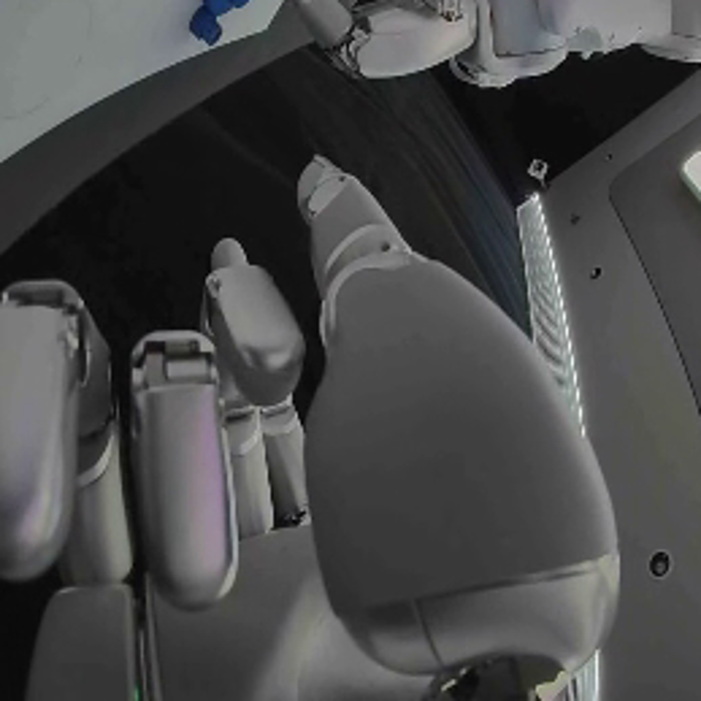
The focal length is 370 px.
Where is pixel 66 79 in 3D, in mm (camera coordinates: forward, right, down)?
(136, -153, -115)

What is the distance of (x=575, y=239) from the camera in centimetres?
217.7

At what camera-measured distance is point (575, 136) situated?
94.25 inches

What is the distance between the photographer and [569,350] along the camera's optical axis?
1853mm

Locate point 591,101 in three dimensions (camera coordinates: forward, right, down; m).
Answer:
(2.225, 1.914, -1.507)

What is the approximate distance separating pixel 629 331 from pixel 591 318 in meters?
0.247

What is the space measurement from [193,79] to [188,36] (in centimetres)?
9.8

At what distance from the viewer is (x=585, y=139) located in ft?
7.845

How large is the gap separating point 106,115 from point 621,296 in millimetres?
2282

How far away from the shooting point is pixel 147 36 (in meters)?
0.176

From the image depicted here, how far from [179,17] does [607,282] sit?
91.17 inches

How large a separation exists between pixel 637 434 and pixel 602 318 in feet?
2.031

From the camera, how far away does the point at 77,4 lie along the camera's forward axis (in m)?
0.107

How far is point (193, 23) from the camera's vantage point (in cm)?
20.7

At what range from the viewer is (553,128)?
7.805 feet

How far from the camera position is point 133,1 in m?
0.141

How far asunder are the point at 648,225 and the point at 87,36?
8.593 feet

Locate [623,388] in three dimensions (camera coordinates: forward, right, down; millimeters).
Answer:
(1494, 1326, 172)
